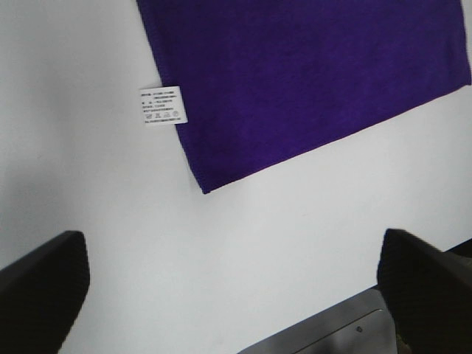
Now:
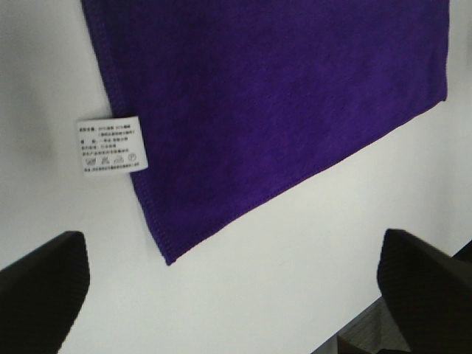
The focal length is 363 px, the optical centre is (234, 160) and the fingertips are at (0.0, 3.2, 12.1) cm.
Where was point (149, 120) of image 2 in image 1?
[187, 89]
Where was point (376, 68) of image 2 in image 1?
[386, 54]
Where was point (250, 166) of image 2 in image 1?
[269, 130]
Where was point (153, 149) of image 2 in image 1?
[191, 111]
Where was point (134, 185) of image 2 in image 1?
[178, 133]
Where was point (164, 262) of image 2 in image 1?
[201, 192]
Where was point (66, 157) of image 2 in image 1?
[132, 112]
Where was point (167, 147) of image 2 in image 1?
[201, 110]
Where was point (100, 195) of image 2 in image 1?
[155, 139]
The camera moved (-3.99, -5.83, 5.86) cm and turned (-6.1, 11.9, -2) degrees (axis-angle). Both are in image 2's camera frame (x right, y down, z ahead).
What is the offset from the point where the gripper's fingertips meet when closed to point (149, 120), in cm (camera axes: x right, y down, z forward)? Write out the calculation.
Same point in image 1: (187, 89)
Lens distortion: small
With the camera's turn undone = (187, 89) rotated by (6.1, -11.9, 2) degrees = (108, 40)
Disparity in y = 40 - 120 = -80 px
Pixels from centre = 40 - 160 = -120 px
Depth = (focal length × move down - pixels from centre × move ahead) / disparity = (363 × (-5.83) - (-120) × 5.86) / (-80) = (-2116.29 - (-703.2)) / (-80) = -1413.09 / (-80) = 17.7 cm
Right of the camera = (x - centre x) × depth / focal length = (149 - 234) × 17.7 / 363 = -4.1 cm
Down from the camera = (y - centre y) × depth / focal length = (120 - 160) × 17.7 / 363 = -2.0 cm
Offset = (right, down, depth) - fingertips = (-4.1, -2.0, 17.7) - (0.0, 3.2, 12.1) = (-4.1, -5.2, 5.6) cm
Between the fingers? no
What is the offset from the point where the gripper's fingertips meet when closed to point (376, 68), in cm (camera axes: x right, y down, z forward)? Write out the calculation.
Same point in image 1: (386, 54)
Lens distortion: small
With the camera's turn undone = (386, 54) rotated by (6.1, -11.9, 2) degrees = (311, 23)
Disparity in x = 311 - 376 = -65 px
Pixels from centre = 311 - 234 = 77 px
Depth = (focal length × move right - pixels from centre × move ahead) / disparity = (363 × (-3.99) - 77 × 5.86) / (-65) = (-1448.37 - 451.22) / (-65) = -1899.59 / (-65) = 29.2 cm
Right of the camera = (x - centre x) × depth / focal length = (376 - 234) × 29.2 / 363 = 11.4 cm
Down from the camera = (y - centre y) × depth / focal length = (68 - 160) × 29.2 / 363 = -7.4 cm
Offset = (right, down, depth) - fingertips = (11.4, -7.4, 29.2) - (0.0, 3.2, 12.1) = (11.4, -10.6, 17.1) cm
Between the fingers? no
